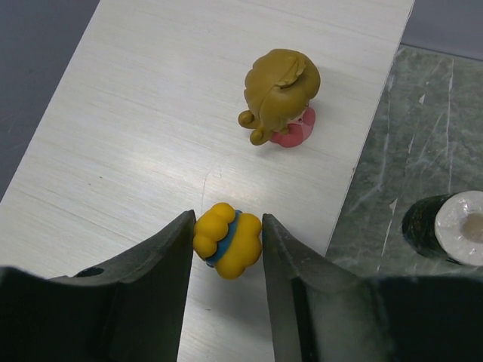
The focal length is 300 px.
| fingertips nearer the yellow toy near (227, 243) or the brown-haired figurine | The yellow toy |
